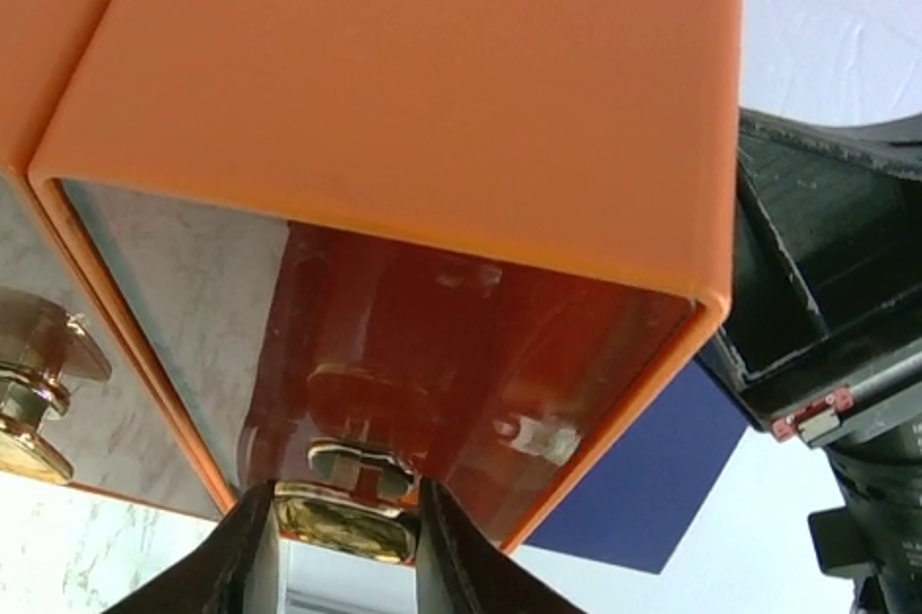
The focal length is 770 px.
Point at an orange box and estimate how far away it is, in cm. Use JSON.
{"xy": [395, 177], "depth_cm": 7.7}
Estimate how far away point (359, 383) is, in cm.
10.7
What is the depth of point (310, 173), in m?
0.077
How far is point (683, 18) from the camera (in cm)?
8.3
